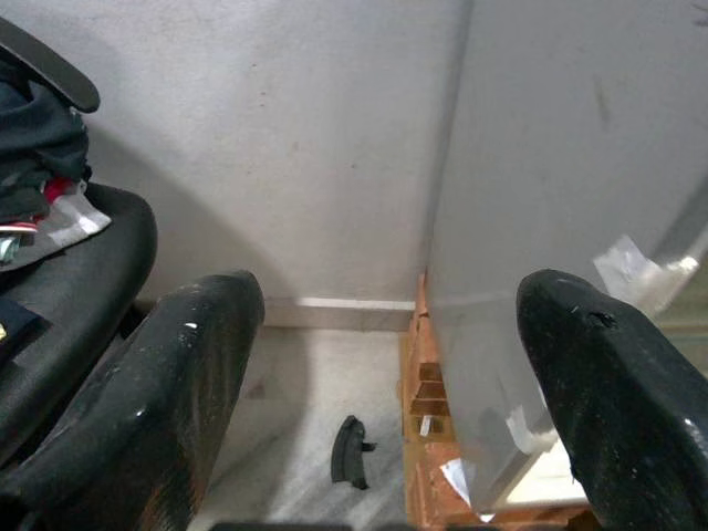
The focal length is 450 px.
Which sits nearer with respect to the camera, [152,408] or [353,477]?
[152,408]

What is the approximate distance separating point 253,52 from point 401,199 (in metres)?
0.330

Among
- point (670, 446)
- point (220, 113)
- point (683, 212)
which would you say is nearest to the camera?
point (670, 446)

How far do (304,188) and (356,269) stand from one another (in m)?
0.206

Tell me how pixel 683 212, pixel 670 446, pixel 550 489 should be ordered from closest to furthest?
pixel 670 446 → pixel 683 212 → pixel 550 489

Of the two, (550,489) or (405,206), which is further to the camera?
(405,206)

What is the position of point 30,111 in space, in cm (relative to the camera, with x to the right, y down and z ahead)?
(-34.6, -17.3, 48.3)

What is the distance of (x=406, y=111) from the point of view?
672mm

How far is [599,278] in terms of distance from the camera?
0.902ft

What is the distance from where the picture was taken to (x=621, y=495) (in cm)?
6.7

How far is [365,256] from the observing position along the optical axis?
87.4cm

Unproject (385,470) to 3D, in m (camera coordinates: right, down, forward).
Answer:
(0.065, 0.370, 0.824)

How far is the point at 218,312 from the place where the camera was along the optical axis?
0.076 meters

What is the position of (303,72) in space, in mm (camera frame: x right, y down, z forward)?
(-67, -285, 641)

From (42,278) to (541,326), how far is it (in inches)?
21.71

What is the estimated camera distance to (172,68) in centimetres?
64.5

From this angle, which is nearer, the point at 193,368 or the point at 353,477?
the point at 193,368

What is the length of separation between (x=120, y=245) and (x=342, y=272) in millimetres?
449

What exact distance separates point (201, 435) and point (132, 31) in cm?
70.4

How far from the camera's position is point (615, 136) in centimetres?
26.1

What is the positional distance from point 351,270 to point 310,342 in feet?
0.693

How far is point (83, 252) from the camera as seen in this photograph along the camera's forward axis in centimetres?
52.1

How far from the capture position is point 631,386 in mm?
63
